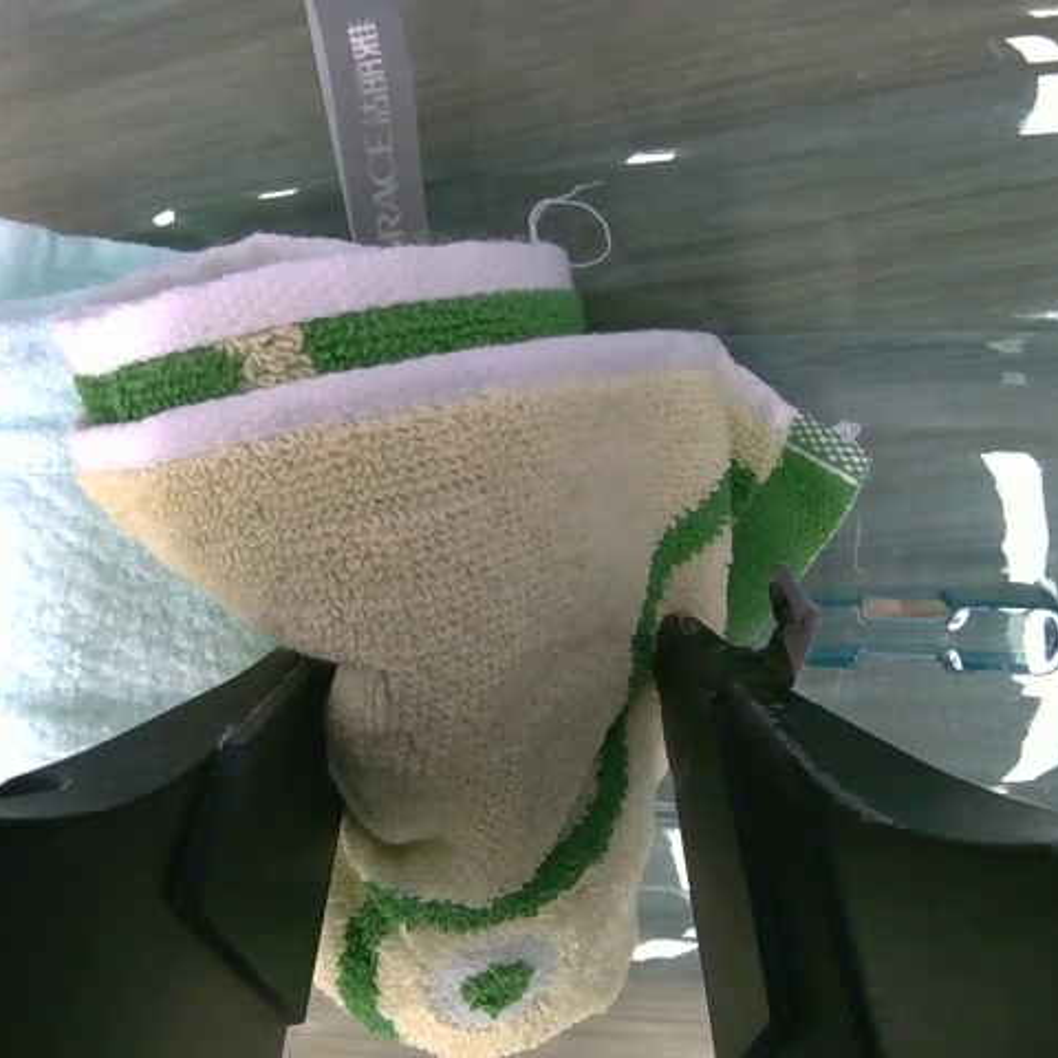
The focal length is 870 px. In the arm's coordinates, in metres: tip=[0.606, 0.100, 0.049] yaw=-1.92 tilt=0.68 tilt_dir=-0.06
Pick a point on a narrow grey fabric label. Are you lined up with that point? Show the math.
Narrow grey fabric label: pixel (358, 34)
Where the gripper would land if lowered vertically: (509, 632)
Error right in the image ≈ -0.031 m
Error up in the image ≈ 0.100 m
Image right, in the arm's axes = (cos(yaw), sin(yaw)) = (cos(-1.92), sin(-1.92)) = (-0.342, -0.940)
Image up, in the arm's axes = (-sin(yaw), cos(yaw)) = (0.940, -0.342)
Move = error right × image right + error up × image up = -0.031 × (-0.342, -0.940) + 0.100 × (0.940, -0.342) = (0.105, -0.005) m
Target = tip + move = (0.606, 0.100) + (0.105, -0.005) = (0.711, 0.095) m
Distance to move = √(0.105² + (-0.005)²) = 0.105 m
Lined up (within 0.02 m)? 0.105 ≥ 0.02, so no
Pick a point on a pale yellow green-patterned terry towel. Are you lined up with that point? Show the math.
Pale yellow green-patterned terry towel: pixel (461, 494)
Where the gripper would land if lowered vertically: (509, 632)
Error right in the image ≈ 0.005 m (measured in the arm's xy plane; from this camera angle, the point appears left of the landing spot)
Error up in the image ≈ 0.031 m
Image right, in the arm's axes = (cos(yaw), sin(yaw)) = (cos(-1.92), sin(-1.92)) = (-0.342, -0.940)
Image up, in the arm's axes = (-sin(yaw), cos(yaw)) = (0.940, -0.342)
Move = error right × image right + error up × image up = 0.005 × (-0.342, -0.940) + 0.031 × (0.940, -0.342) = (0.027, -0.015) m
Target = tip + move = (0.606, 0.100) + (0.027, -0.015) = (0.633, 0.085) m
Distance to move = √(0.027² + (-0.015)²) = 0.031 m
Lined up (within 0.02 m)? 0.031 ≥ 0.02, so no
